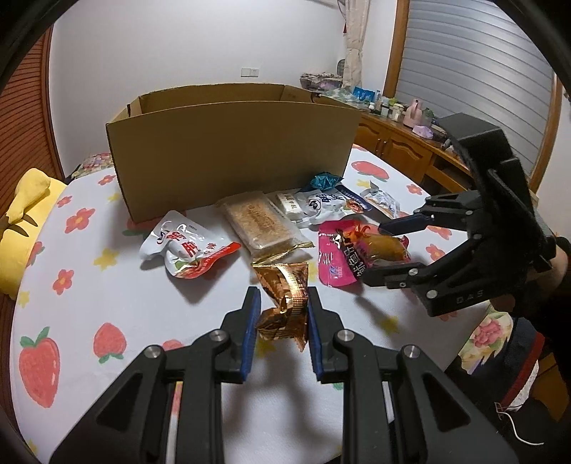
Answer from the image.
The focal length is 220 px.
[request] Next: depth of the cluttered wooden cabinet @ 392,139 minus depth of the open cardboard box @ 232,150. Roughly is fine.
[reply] 1029 millimetres
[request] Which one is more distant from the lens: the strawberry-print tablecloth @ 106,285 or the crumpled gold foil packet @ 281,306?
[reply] the strawberry-print tablecloth
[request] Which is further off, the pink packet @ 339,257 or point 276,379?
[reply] the pink packet @ 339,257
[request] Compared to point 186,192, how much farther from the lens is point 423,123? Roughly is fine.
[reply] 1016 millimetres
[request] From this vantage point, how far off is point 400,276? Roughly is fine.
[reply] 147 millimetres
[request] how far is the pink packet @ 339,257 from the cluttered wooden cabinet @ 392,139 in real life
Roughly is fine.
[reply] 1411 millimetres
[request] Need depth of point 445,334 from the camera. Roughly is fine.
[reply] 156 millimetres
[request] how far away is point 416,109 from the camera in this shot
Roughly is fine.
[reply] 1186 millimetres
